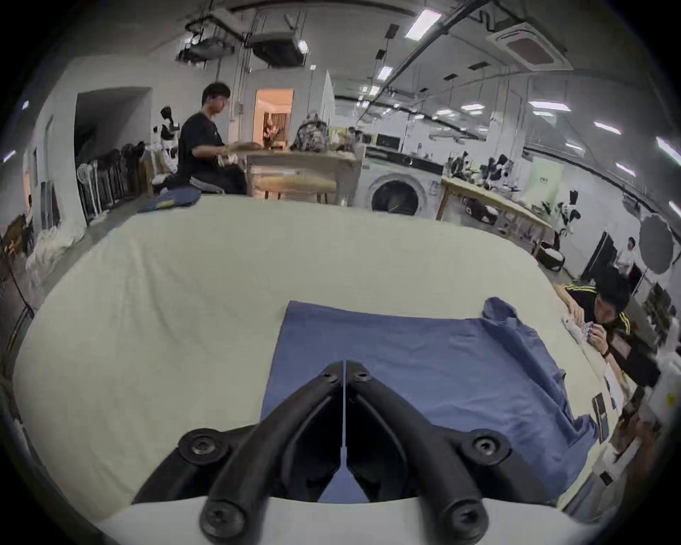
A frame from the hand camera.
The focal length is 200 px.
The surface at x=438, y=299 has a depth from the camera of 432 millimetres.
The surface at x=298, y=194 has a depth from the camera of 1398 millimetres.
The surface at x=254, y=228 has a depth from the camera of 566 millimetres.
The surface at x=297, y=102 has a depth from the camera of 4342 millimetres.
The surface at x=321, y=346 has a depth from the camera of 300 millimetres.
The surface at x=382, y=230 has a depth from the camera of 693 millimetres.
